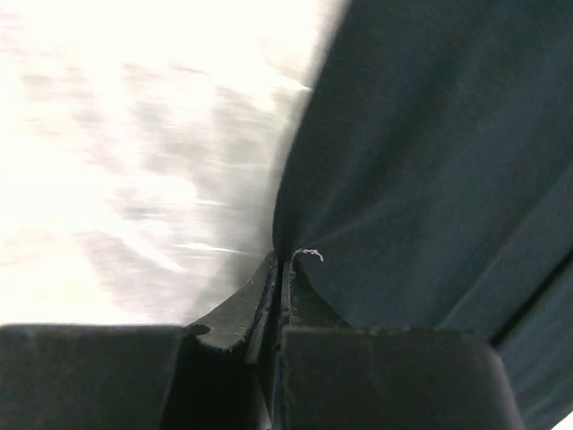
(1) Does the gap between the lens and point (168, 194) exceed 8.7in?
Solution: no
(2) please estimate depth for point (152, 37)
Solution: 12.2cm from the camera.
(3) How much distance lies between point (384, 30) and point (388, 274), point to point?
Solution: roughly 10.8cm
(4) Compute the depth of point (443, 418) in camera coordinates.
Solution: Maybe 2.9cm.
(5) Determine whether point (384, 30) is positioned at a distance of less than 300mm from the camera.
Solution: yes
